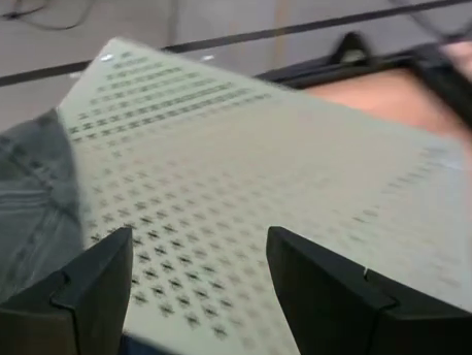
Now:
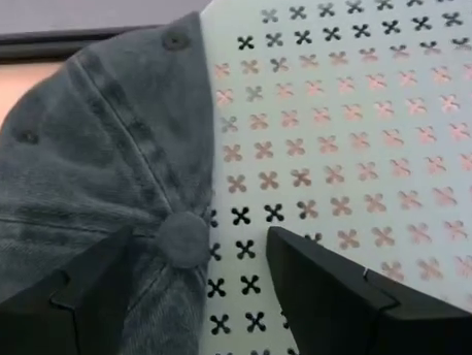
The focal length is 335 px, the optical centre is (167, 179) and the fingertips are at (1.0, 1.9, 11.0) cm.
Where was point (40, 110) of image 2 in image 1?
out of view
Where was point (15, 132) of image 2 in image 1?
out of view
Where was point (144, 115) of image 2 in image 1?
[36, 157]
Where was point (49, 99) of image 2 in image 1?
out of view
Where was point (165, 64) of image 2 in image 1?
[42, 132]
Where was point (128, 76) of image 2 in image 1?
[24, 141]
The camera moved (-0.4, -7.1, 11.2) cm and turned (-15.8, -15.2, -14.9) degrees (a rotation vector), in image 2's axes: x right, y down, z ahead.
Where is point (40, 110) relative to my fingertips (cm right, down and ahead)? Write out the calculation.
In image 1: out of view, so can't triangulate
Depth ≈ 12.0 cm
Right of the camera = (x - centre x) * depth / focal length = (40 - 167) * 12.0 / 335 = -4.5 cm
Down from the camera = (y - centre y) * depth / focal length = (110 - 179) * 12.0 / 335 = -2.5 cm
Offset = (right, down, depth) - fingertips = (-4.5, -2.5, 12.0) - (1.0, 1.9, 11.0) = (-5.5, -4.4, 1.0) cm
If I closed now, would that point be between the fingertips? no
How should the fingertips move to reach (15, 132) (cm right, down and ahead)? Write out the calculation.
In image 1: out of view, so can't triangulate
Depth ≈ 12.0 cm
Right of the camera = (x - centre x) * depth / focal length = (15 - 167) * 12.0 / 335 = -5.4 cm
Down from the camera = (y - centre y) * depth / focal length = (132 - 179) * 12.0 / 335 = -1.7 cm
Offset = (right, down, depth) - fingertips = (-5.4, -1.7, 12.0) - (1.0, 1.9, 11.0) = (-6.4, -3.6, 1.0) cm
If I closed now, would that point be between the fingertips? no
